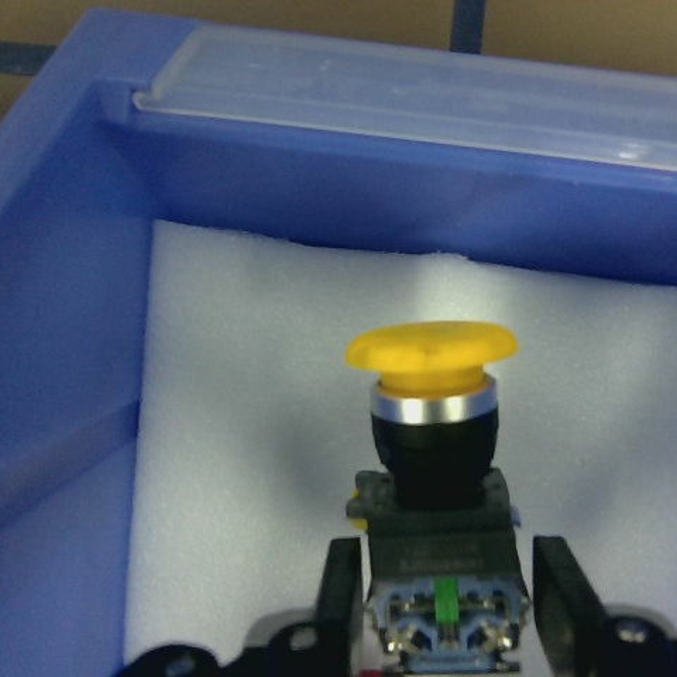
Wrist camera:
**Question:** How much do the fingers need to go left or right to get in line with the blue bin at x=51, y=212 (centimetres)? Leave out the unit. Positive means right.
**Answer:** -8.2

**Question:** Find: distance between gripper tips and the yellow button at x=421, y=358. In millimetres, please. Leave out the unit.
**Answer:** 58

